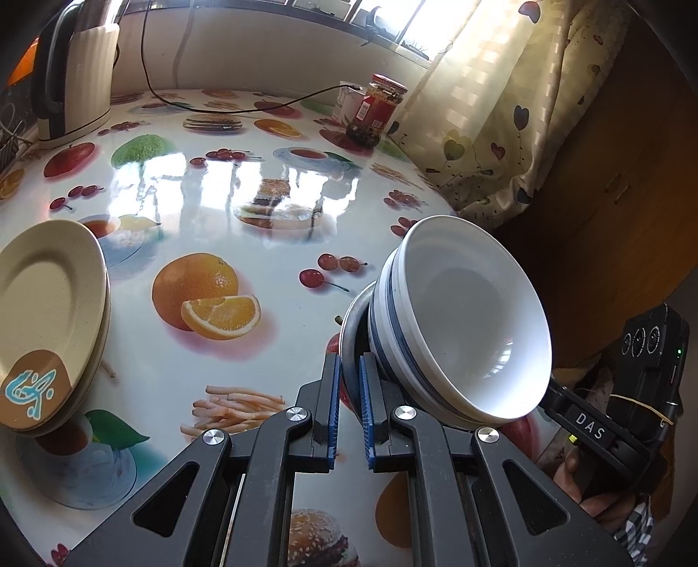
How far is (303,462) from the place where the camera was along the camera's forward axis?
0.065m

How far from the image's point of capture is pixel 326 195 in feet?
0.947

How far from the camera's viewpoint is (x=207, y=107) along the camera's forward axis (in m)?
0.333

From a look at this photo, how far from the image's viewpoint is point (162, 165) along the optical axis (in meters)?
0.216

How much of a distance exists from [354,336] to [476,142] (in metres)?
0.648

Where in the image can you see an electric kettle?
(74, 83)

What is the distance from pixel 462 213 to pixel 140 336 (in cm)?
65.2

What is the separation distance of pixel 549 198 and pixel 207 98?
1.083 m

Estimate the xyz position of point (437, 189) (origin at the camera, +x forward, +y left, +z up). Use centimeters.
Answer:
(43.6, -16.1, 18.5)

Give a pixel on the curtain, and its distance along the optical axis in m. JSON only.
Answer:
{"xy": [502, 109], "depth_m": 0.481}

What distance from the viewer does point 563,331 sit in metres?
0.751

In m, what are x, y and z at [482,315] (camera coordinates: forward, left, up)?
(0.153, -0.085, -0.014)

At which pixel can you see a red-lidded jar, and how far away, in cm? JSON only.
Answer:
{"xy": [378, 114], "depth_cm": 37.9}

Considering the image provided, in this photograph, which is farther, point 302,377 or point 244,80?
point 244,80

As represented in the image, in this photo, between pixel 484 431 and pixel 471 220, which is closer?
pixel 484 431

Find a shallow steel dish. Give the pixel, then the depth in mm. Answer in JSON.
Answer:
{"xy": [354, 323], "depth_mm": 132}

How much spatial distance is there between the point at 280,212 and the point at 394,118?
49.6cm

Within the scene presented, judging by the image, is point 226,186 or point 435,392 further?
point 226,186

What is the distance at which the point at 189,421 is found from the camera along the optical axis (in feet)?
0.393

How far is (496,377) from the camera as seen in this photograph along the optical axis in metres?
0.136

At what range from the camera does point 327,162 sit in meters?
0.339
